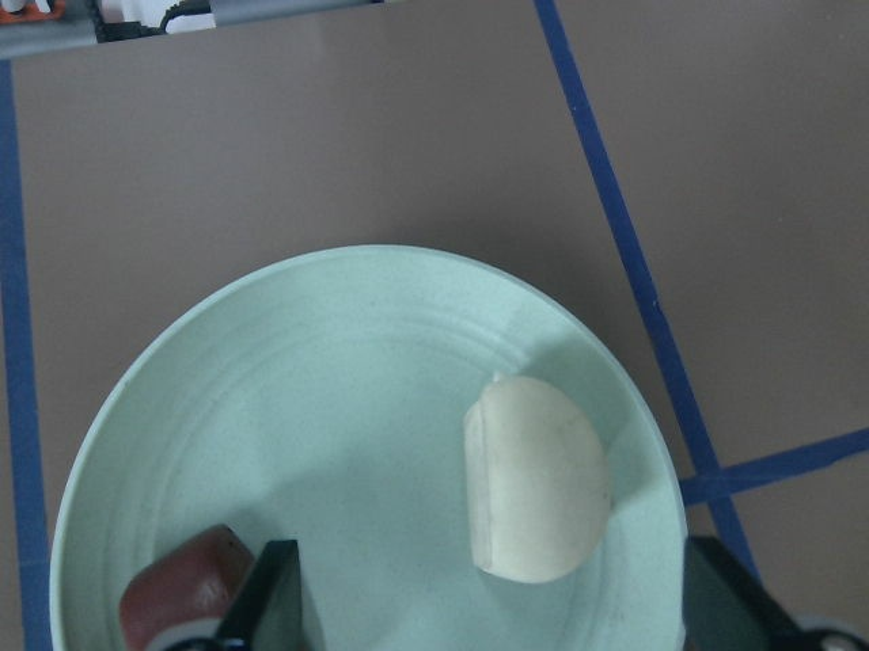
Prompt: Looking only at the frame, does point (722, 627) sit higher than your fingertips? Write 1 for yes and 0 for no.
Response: 0

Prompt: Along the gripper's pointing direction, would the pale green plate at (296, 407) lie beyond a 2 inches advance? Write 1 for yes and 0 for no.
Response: 1

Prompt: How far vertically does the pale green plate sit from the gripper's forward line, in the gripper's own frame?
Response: Up 0.8 inches

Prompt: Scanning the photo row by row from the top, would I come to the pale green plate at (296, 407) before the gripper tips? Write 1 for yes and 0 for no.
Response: 1

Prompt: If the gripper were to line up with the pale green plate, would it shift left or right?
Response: Left

